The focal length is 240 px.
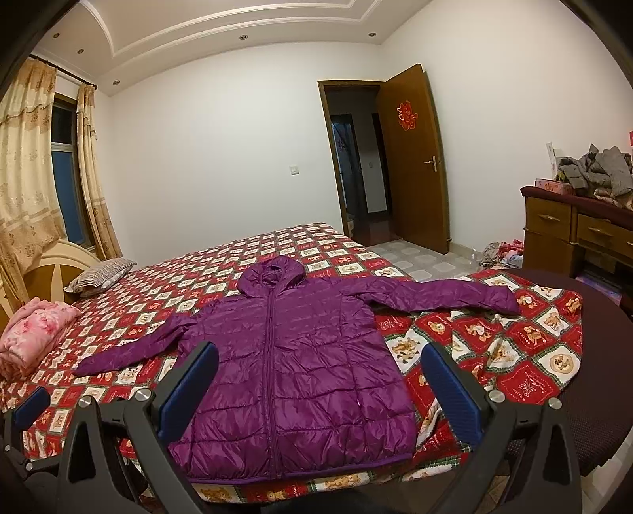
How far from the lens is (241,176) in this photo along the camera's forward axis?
2250mm

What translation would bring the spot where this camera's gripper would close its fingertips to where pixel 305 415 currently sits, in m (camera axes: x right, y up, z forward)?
(-0.021, -0.170, 0.178)

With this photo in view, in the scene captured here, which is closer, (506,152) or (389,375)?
(389,375)

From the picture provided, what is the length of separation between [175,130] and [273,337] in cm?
255.7

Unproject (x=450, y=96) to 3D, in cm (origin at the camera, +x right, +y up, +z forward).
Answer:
(117.5, 157.0, 151.2)

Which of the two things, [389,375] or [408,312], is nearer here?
[389,375]

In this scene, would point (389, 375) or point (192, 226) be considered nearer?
point (389, 375)

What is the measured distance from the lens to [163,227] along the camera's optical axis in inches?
84.54

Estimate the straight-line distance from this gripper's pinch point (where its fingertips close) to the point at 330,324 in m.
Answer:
0.36

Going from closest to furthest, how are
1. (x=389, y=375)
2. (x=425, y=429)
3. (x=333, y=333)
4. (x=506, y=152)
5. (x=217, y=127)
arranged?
(x=425, y=429) → (x=389, y=375) → (x=333, y=333) → (x=506, y=152) → (x=217, y=127)

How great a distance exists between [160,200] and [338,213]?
1.95 metres

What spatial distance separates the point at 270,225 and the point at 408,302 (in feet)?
7.06

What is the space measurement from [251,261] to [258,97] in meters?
2.10

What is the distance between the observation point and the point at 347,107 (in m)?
2.65

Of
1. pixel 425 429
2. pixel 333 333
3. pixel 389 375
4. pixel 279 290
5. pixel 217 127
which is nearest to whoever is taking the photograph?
pixel 425 429

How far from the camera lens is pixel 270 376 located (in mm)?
365

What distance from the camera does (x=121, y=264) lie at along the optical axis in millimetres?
1366

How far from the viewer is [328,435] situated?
27.8 centimetres

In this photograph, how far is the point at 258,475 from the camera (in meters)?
0.23

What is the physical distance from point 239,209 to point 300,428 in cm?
235.6

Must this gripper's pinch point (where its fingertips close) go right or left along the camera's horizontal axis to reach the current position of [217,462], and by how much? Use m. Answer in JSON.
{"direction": "left", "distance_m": 0.140}

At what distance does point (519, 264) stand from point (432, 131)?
1.47m

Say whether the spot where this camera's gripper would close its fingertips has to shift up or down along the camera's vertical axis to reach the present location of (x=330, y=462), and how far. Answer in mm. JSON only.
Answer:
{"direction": "down", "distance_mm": 218}

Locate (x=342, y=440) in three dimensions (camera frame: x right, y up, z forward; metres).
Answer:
(0.032, -0.229, 0.271)

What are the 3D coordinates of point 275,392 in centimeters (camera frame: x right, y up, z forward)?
(-6.7, -18.5, 33.7)

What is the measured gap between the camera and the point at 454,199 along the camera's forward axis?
199.9 cm

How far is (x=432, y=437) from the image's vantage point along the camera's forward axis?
24.0cm
